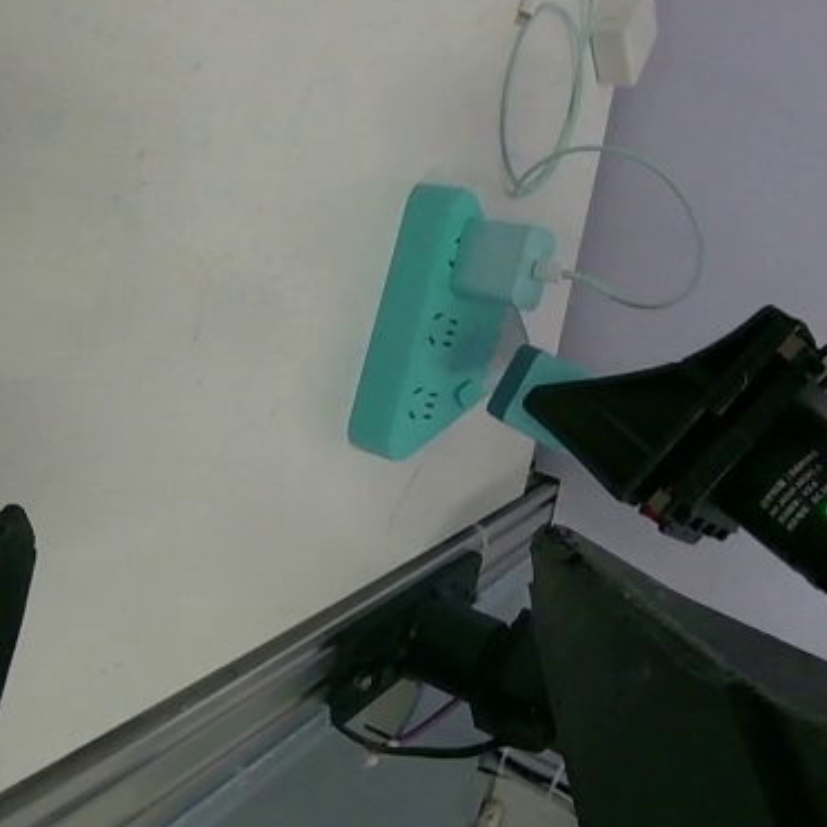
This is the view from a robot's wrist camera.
Query: Does the teal adapter block at 463,267 sit on the left-hand side of the gripper in this picture?
Result: nope
